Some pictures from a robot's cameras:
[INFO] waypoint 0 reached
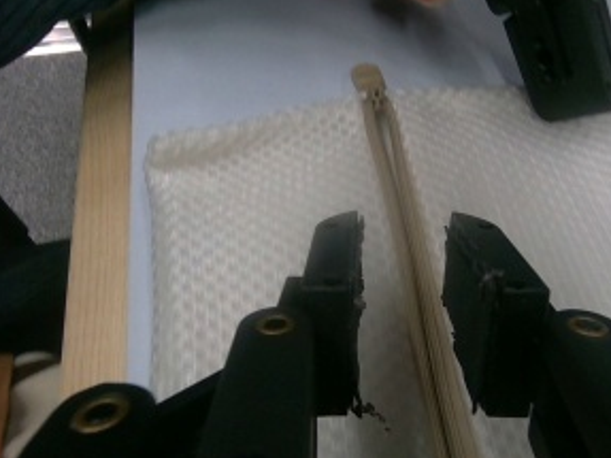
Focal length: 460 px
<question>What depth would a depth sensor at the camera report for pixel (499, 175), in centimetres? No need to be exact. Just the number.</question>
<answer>14</answer>
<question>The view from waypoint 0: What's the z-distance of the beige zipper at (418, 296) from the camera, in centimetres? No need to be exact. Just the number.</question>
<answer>13</answer>
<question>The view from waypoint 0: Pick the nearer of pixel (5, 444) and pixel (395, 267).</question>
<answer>pixel (395, 267)</answer>
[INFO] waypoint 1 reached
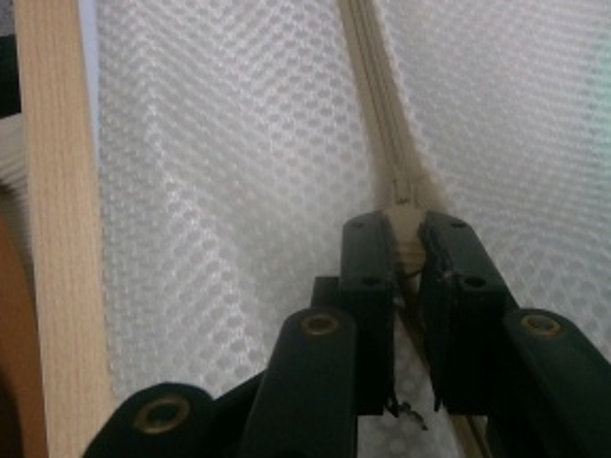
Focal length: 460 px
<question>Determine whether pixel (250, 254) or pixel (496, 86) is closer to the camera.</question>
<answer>pixel (250, 254)</answer>
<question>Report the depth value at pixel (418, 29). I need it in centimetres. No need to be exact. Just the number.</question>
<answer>14</answer>
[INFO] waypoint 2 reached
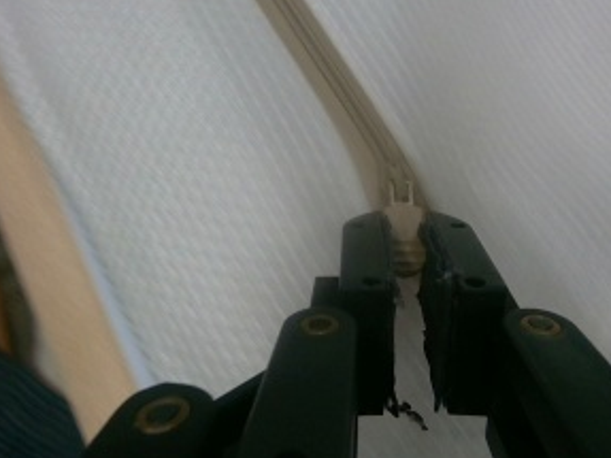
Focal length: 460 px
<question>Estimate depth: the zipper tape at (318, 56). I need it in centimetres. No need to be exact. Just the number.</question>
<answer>15</answer>
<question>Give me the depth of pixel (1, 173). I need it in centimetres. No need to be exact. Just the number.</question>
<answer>16</answer>
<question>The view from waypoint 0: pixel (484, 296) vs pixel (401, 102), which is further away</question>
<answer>pixel (401, 102)</answer>
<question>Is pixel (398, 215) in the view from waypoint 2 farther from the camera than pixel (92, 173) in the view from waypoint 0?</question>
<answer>No</answer>
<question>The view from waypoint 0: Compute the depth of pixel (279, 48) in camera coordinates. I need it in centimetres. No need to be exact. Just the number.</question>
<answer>18</answer>
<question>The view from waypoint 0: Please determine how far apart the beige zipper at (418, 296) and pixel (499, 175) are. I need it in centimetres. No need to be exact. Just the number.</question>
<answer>5</answer>
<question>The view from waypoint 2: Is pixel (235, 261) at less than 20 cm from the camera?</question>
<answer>Yes</answer>
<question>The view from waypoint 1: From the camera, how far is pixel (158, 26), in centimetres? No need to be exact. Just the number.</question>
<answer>14</answer>
